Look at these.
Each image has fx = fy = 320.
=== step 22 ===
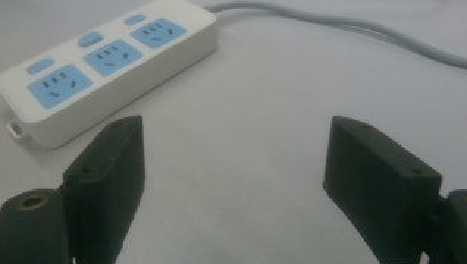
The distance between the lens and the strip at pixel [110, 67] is 21.5 centimeters.
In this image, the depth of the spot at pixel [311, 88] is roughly 24.5 centimeters.
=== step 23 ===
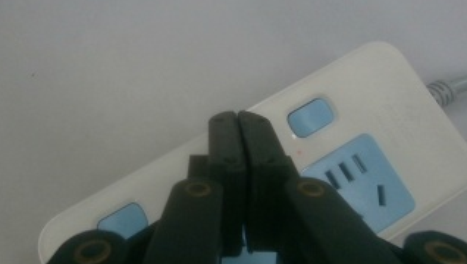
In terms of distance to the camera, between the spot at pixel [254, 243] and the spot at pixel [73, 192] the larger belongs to the spot at pixel [73, 192].
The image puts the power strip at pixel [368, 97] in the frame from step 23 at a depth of 13.5 centimeters.
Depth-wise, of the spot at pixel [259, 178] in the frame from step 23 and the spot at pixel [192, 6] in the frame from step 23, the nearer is the spot at pixel [259, 178] in the frame from step 23.
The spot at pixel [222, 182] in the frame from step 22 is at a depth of 19.2 centimeters.
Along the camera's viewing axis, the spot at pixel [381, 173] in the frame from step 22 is 7.8 centimeters out.
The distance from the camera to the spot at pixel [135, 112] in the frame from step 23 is 15.5 centimeters.
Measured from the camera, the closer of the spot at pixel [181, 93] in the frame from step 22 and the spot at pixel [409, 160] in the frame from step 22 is the spot at pixel [409, 160] in the frame from step 22.
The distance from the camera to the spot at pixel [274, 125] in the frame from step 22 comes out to 22.1 centimeters.
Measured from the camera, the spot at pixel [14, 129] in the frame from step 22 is 21.4 centimeters away.
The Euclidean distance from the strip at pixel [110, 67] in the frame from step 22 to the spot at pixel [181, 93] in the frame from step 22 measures 5.5 centimeters.
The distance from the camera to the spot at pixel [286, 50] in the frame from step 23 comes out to 16.7 centimeters.
